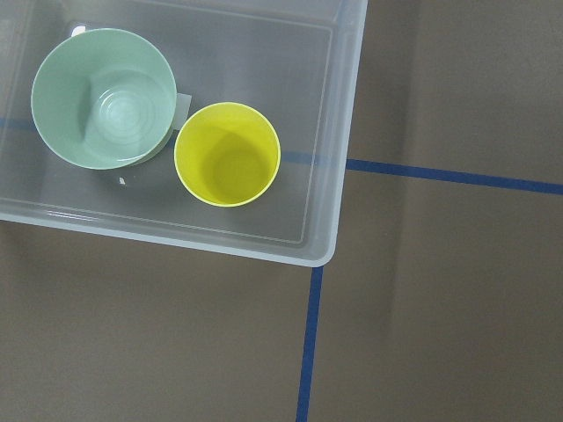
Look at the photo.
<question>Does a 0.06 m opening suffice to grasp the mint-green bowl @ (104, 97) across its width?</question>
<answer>no</answer>
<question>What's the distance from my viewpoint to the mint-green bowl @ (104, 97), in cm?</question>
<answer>That's 37.8 cm.</answer>
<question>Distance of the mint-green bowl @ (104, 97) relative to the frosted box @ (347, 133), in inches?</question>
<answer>My estimate is 9.3 in.</answer>
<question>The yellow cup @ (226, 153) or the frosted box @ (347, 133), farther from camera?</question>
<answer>The yellow cup is farther.</answer>
